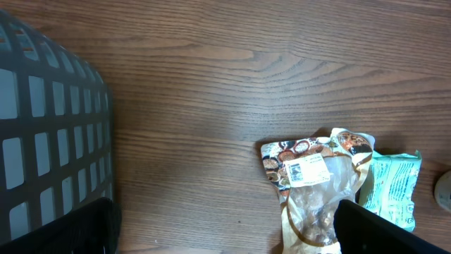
Operator question: is the snack bag near (389,185) on the right of the gripper?
Answer: Yes.
Guess how far the snack bag near (389,185) is from the lens. Report lengths in cm. Leave out the unit.
Answer: 30.5
